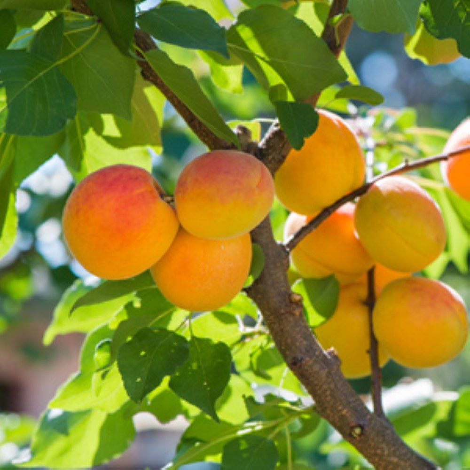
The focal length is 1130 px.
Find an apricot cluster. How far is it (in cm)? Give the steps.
Position in the image: (168, 233)
Edges: (64, 231), (267, 213)
Apparent size = √((267 − 64)² + (231 − 213)²) = 204 px
Real size ≈ 8.5 cm
Depth = focal length × real size ÷ apparent size = 1130 × 8.5 ÷ 204 = 47.1 cm
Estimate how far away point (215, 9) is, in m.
0.579
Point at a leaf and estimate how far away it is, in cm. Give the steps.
Position in the image: (284, 50)
Edges: (237, 21), (334, 82)
Apparent size = √((334 − 237)² + (82 − 21)²) = 115 px
Real size ≈ 5.0 cm
Depth = focal length × real size ÷ apparent size = 1130 × 5.0 ÷ 115 = 49.1 cm
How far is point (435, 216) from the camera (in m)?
0.592
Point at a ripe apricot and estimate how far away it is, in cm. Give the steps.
Position in the image: (118, 222)
Edges: (103, 277), (134, 166)
Apparent size = √((134 − 103)² + (277 − 166)²) = 115 px
Real size ≈ 4.8 cm
Depth = focal length × real size ÷ apparent size = 1130 × 4.8 ÷ 115 = 47.2 cm
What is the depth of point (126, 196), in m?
0.474
